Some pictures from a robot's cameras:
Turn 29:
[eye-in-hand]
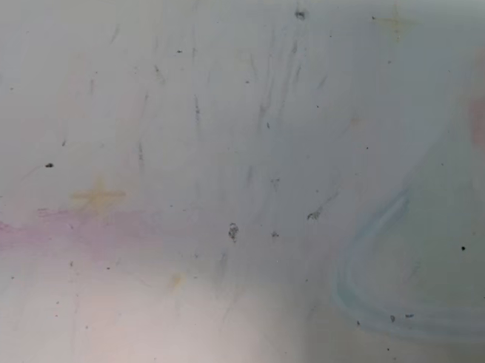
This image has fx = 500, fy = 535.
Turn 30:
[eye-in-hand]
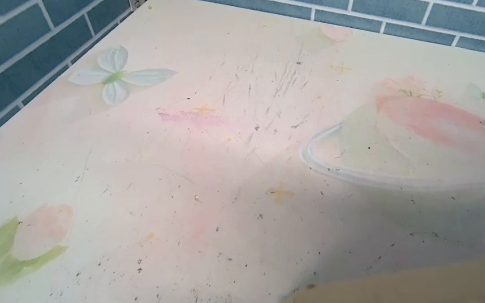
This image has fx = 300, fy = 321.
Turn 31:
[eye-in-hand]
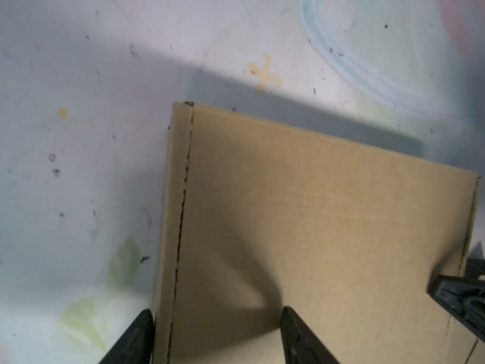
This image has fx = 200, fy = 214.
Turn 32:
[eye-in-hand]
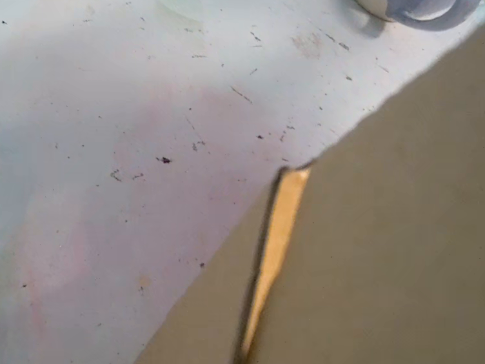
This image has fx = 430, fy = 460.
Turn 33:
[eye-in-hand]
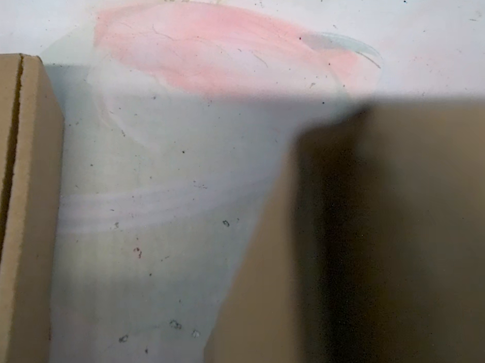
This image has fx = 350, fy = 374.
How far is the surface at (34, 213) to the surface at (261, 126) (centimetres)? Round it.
12 cm or so.

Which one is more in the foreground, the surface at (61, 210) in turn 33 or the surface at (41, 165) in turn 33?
The nearer one is the surface at (41, 165) in turn 33.

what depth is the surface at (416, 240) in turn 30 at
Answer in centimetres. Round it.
It's about 24 cm away.

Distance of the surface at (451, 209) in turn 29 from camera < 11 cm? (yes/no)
No

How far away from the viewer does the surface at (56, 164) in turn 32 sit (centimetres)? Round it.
About 21 cm from the camera.

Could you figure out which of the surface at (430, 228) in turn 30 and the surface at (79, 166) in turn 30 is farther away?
The surface at (79, 166) in turn 30, by depth.

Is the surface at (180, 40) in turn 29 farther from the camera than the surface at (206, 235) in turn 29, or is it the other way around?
The surface at (180, 40) in turn 29.

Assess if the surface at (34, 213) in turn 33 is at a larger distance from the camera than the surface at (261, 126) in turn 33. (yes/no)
No

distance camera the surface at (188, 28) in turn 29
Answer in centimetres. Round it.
Roughly 31 cm.

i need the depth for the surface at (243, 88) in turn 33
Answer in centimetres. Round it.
21 cm.

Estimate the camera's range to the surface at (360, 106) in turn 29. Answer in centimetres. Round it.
Roughly 29 cm from the viewpoint.

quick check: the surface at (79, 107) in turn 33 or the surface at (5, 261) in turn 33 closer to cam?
That's the surface at (5, 261) in turn 33.

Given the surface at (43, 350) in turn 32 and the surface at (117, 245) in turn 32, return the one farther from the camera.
My answer is the surface at (117, 245) in turn 32.

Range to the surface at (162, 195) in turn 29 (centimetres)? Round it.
It's about 28 cm away.

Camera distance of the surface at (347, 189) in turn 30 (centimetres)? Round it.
About 28 cm.

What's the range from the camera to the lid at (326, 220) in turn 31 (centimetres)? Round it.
Approximately 11 cm.

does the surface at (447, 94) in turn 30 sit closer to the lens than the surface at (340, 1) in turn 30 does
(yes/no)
Yes

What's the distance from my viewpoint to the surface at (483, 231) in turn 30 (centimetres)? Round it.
It's about 24 cm away.

